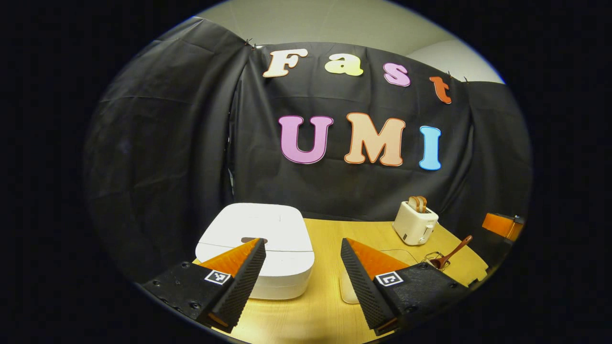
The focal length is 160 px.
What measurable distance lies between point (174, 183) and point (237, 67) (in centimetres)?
82.5

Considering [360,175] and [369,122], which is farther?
[360,175]

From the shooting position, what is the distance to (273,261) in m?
0.210

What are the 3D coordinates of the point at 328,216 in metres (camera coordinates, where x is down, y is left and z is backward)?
(0.268, -0.130, -0.837)

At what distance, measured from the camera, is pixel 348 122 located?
27.66 inches

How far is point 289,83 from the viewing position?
72.3 centimetres

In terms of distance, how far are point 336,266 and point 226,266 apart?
1.423ft

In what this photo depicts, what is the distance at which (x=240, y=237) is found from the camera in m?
0.263

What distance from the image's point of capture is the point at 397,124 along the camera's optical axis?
654mm

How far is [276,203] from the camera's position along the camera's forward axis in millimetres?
839

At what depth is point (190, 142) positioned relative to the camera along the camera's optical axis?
1.761 ft

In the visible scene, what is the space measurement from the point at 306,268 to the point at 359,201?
26.13 inches

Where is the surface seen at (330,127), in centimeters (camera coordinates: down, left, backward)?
(-27.0, -12.2, -73.2)

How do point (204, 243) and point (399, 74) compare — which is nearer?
point (204, 243)

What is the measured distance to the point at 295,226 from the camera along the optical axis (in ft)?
1.107

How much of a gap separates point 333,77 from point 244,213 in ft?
2.769

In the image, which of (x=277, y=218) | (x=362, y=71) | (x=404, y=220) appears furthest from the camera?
(x=362, y=71)

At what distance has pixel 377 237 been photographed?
1.862 ft

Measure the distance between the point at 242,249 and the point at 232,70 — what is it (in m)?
1.010

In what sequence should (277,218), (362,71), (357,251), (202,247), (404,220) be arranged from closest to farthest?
(357,251)
(202,247)
(277,218)
(404,220)
(362,71)

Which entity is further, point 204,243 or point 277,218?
point 277,218

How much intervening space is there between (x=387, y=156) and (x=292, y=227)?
0.633 metres

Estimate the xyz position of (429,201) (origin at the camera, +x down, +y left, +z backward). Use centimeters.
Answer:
(17.3, -69.3, -64.3)
